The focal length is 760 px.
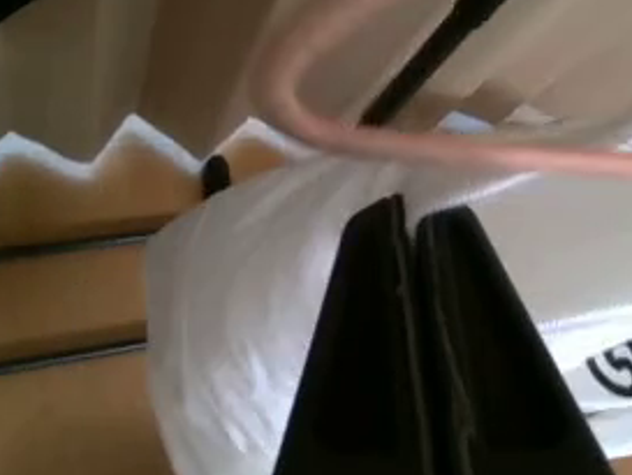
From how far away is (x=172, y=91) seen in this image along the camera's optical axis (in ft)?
3.571

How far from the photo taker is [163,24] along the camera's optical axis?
3.120 feet

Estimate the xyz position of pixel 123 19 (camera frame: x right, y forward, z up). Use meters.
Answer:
(-0.226, 0.905, 0.259)

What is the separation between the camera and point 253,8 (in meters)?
0.859

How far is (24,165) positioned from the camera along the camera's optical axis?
1176mm

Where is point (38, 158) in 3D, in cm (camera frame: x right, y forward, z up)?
(-42.9, 118.8, 12.3)

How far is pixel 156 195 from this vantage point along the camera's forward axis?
1233 mm

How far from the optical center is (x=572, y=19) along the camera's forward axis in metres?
1.039

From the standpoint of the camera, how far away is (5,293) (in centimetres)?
110.4

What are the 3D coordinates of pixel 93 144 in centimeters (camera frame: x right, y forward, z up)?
(-33.7, 116.4, 14.2)

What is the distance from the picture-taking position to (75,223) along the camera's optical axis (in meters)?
1.174

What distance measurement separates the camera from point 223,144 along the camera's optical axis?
1.267m
